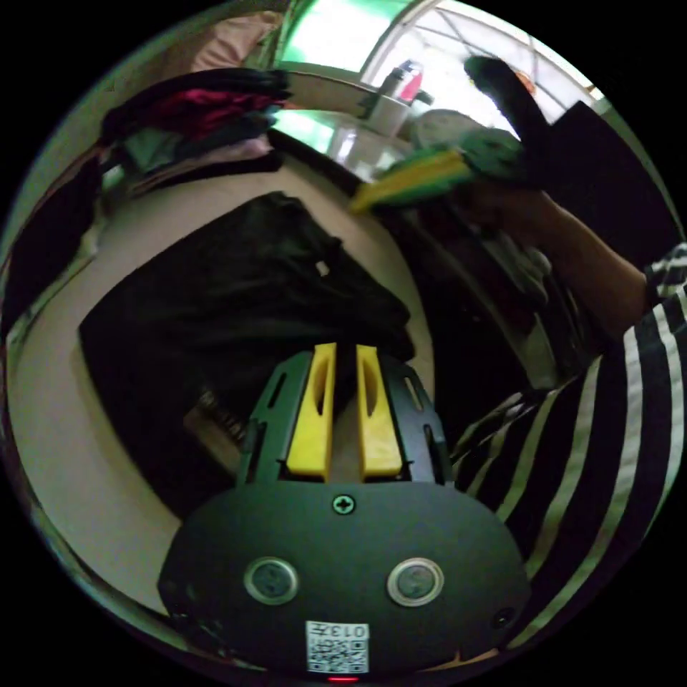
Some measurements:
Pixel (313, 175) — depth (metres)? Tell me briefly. The camera sees pixel (313, 175) at a depth of 0.339 metres.
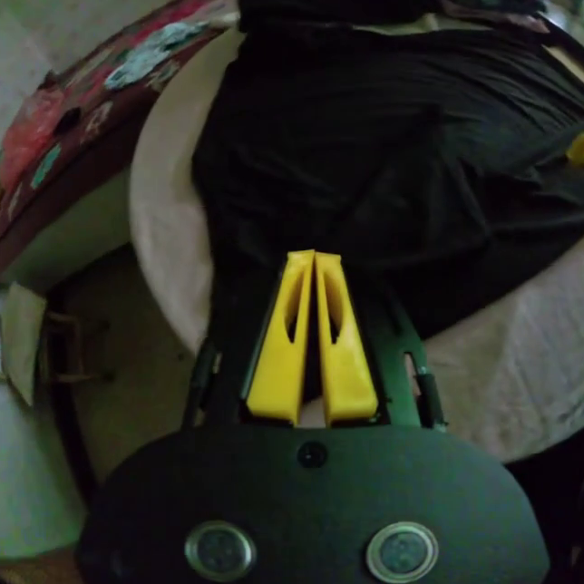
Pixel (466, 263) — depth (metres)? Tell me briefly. The camera sees pixel (466, 263) at a depth of 0.206 metres.
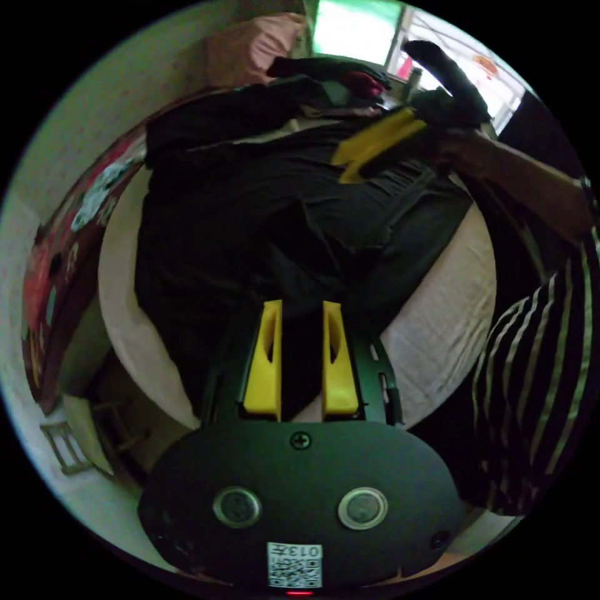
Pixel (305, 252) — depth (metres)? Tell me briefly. The camera sees pixel (305, 252) at a depth of 0.247 metres.
